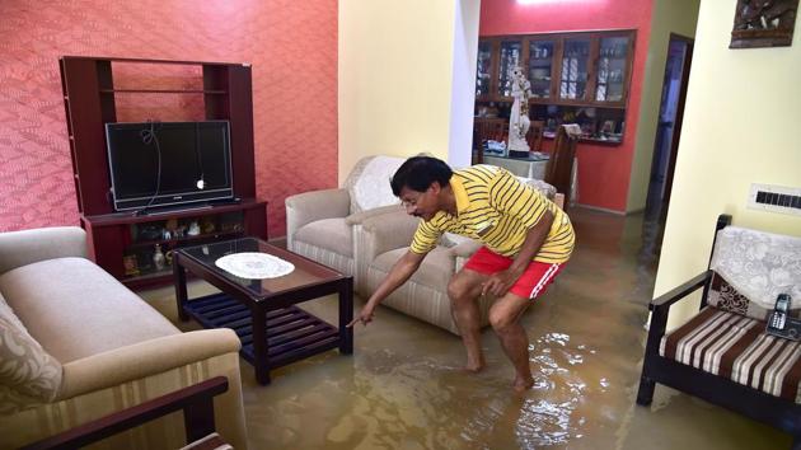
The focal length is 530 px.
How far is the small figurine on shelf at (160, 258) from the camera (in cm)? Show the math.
Endpoints: (155, 245), (162, 269)
Real size: about 17.6 cm
Size in the image = sqrt((162 - 155)^2 + (269 - 245)^2) = 25 px
Depth = focal length * real size / size in the image = 530 * 17.6 / 25 = 373.1 cm
